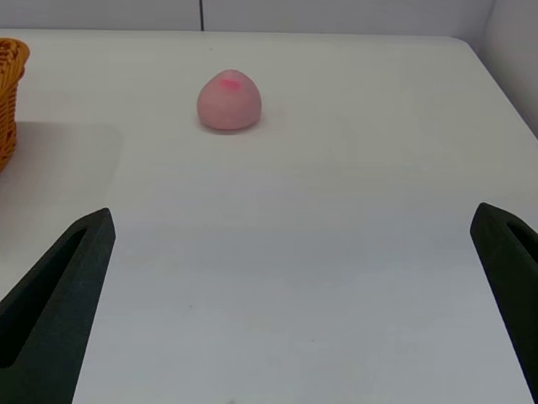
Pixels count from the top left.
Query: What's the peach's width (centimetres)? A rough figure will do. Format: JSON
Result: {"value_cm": 6}
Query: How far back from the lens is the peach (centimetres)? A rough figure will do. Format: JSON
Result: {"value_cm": 46}
